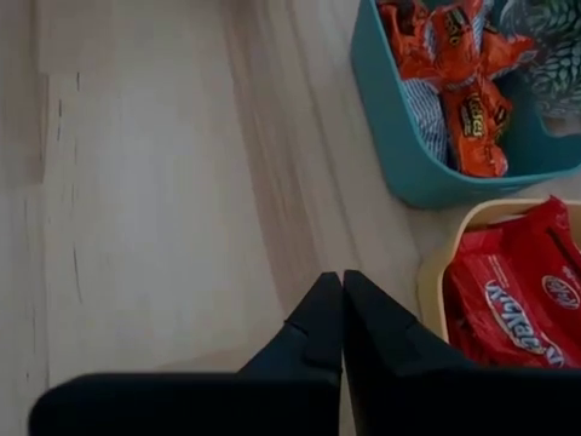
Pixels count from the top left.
how far is it the spot at pixel (x=396, y=160) to the yellow tray at pixel (x=433, y=262)
Reply in plain English.
Answer: distance from the spot at pixel (x=396, y=160) to the yellow tray at pixel (x=433, y=262) is roughly 60 millimetres
What distance is the yellow tray at pixel (x=433, y=262) from the camera at? Reply in plain English.
Answer: The yellow tray at pixel (x=433, y=262) has a depth from the camera of 202 millimetres.
Can you tell me which is farther away, the spot at pixel (x=478, y=241) or the spot at pixel (x=429, y=22)? Reply in plain English.
Answer: Checking the spot at pixel (x=478, y=241) against the spot at pixel (x=429, y=22), the farther from the camera turns out to be the spot at pixel (x=429, y=22).
depth of the spot at pixel (x=438, y=19)
Reply in plain English.
Answer: Seen from the camera, the spot at pixel (x=438, y=19) lies at a depth of 231 millimetres.
The spot at pixel (x=408, y=26) — depth? Reply in plain English.
Answer: From the lens, the spot at pixel (x=408, y=26) is about 242 millimetres away.
Next, the distance between the spot at pixel (x=176, y=327) and the spot at pixel (x=438, y=19). Reply in plain English.
Answer: Straight-line distance, the spot at pixel (x=176, y=327) to the spot at pixel (x=438, y=19): 227 millimetres.
Along the viewing direction, how far away is the spot at pixel (x=176, y=327)? Reply in plain English.
Answer: The spot at pixel (x=176, y=327) has a depth from the camera of 195 millimetres.
